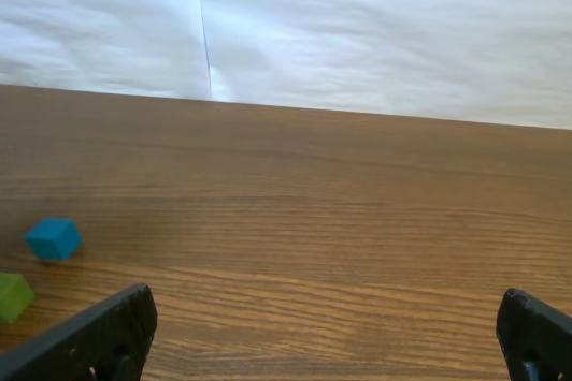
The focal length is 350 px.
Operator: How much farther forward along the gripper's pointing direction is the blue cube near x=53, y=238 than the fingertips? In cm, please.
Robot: 17 cm.
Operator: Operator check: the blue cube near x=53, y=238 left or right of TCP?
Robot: Left.
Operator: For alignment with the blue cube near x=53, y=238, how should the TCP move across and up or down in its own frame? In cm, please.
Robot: Left by 24 cm; down by 10 cm.
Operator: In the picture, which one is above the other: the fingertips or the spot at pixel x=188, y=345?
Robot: The fingertips.
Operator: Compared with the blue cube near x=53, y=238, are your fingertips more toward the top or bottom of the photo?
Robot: Bottom.
